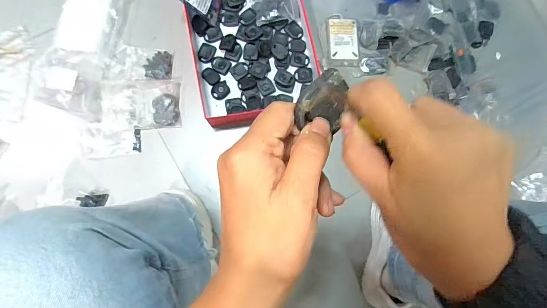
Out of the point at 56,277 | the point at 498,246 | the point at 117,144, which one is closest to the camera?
the point at 498,246

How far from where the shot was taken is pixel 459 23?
649mm

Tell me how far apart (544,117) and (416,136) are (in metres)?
0.734

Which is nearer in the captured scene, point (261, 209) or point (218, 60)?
point (261, 209)

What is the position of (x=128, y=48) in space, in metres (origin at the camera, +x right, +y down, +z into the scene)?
(-0.286, -0.210, 0.686)

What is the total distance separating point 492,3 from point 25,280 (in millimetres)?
870

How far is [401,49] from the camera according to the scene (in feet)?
2.194

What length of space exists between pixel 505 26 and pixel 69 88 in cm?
89.5

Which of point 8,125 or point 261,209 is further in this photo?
point 8,125

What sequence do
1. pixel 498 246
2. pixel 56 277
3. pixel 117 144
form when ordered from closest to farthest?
pixel 498 246 → pixel 56 277 → pixel 117 144

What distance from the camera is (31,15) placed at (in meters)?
0.701

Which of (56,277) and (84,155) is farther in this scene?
(84,155)

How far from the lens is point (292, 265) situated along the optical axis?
159mm

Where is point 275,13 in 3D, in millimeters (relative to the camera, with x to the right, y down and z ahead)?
(8, -287, 674)

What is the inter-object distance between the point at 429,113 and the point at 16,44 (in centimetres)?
79.8

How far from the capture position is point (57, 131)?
67.4 centimetres

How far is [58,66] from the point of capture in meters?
0.642

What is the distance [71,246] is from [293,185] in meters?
0.144

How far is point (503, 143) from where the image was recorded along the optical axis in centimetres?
15.2

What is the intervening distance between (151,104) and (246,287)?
1.860 ft

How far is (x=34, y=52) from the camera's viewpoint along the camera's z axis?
691 millimetres

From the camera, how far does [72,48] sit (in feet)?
2.210

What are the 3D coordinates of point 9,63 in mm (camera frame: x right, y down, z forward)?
(-500, -172, 676)
